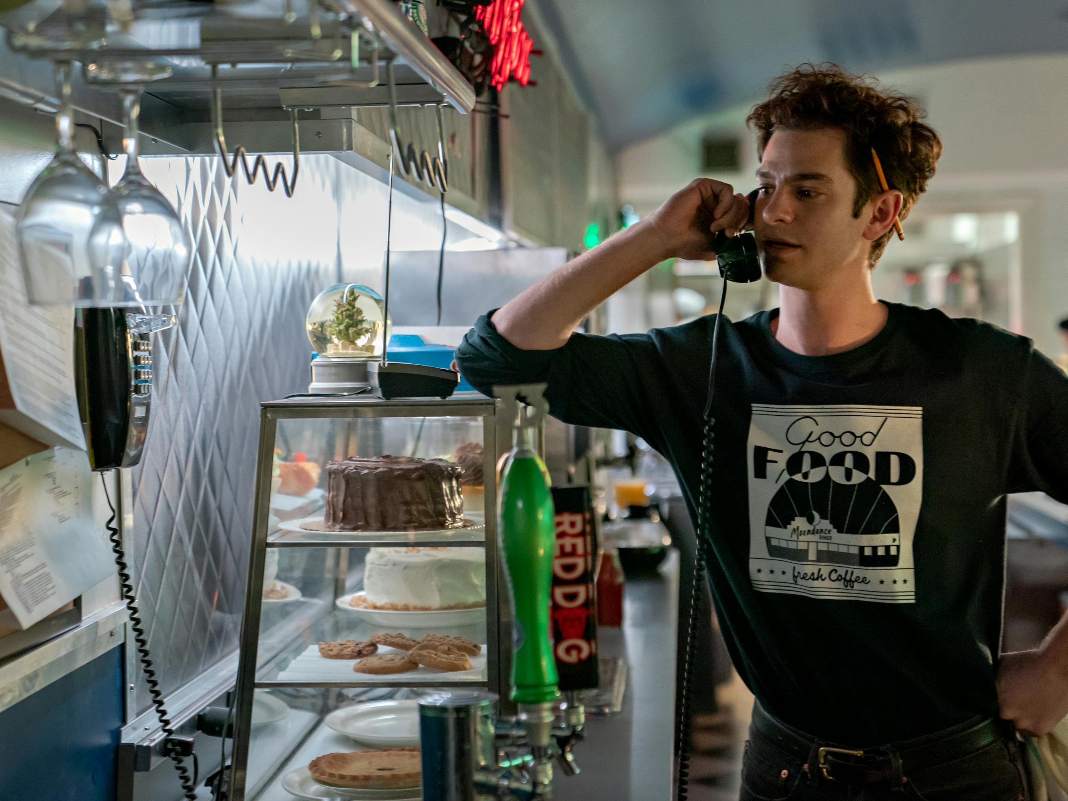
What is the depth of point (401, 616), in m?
1.793
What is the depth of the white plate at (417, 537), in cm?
164.6
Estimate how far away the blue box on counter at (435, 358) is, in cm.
208.8
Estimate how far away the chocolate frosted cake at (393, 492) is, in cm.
164.4
